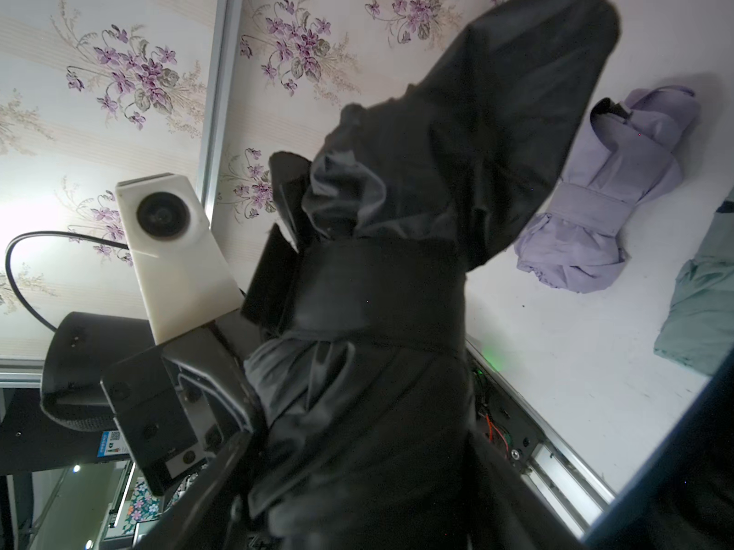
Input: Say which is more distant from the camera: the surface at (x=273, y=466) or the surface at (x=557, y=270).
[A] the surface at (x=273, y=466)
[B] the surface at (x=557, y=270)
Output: [B] the surface at (x=557, y=270)
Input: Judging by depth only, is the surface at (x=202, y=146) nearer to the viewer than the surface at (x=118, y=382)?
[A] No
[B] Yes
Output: [A] No
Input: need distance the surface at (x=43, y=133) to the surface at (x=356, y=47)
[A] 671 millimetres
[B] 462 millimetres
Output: [B] 462 millimetres
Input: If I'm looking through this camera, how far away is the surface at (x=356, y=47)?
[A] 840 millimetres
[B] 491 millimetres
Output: [B] 491 millimetres
